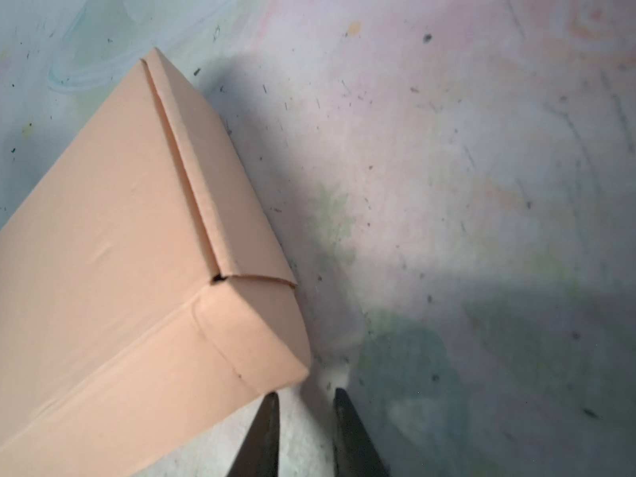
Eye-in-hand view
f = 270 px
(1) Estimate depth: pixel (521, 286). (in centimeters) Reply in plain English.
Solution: Relative to the camera, pixel (521, 286) sits at a depth of 8.7 cm.
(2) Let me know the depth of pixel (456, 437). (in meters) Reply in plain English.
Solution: In camera coordinates, pixel (456, 437) has a depth of 0.085 m.
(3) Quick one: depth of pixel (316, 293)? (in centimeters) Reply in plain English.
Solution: The z-distance from the camera to pixel (316, 293) is 10.9 cm.
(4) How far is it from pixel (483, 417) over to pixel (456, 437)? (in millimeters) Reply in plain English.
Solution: The vector from pixel (483, 417) to pixel (456, 437) has a length of 10 mm.
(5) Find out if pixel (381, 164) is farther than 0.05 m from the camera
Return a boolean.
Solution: true
